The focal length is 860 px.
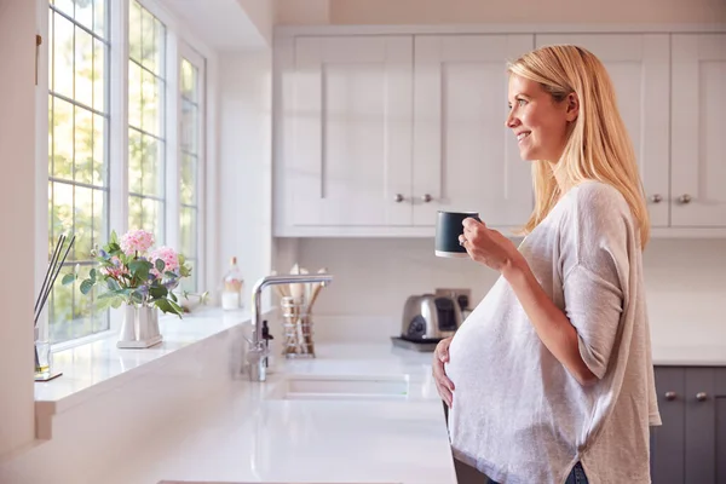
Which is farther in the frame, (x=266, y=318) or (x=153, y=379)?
(x=266, y=318)

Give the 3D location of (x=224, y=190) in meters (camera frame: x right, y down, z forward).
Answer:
(-0.56, -0.21, 3.46)

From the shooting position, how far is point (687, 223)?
334 centimetres

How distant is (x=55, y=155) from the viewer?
205cm

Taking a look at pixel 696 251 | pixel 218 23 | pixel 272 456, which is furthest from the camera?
pixel 696 251

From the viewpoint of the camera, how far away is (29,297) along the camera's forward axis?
1.33 meters

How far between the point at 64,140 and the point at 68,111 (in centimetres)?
8

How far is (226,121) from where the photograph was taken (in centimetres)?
346

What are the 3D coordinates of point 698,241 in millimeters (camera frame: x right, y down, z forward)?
(1454, -3, 3734)

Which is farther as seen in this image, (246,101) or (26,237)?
(246,101)

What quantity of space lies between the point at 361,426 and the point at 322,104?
1717mm

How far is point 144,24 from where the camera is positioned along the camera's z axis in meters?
2.75

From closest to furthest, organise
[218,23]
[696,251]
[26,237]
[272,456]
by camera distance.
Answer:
[26,237] < [272,456] < [218,23] < [696,251]

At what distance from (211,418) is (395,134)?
63.5 inches

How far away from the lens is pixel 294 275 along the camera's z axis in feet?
8.73

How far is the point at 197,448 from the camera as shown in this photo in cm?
178

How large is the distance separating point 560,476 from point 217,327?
51.7 inches

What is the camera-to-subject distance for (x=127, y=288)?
6.59ft

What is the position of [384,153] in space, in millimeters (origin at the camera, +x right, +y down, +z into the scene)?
(83, -350, 3395)

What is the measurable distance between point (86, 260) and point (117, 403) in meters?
0.69

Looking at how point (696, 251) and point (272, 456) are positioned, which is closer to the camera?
point (272, 456)

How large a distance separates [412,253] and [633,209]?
2.23 metres

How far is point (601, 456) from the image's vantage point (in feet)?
5.22
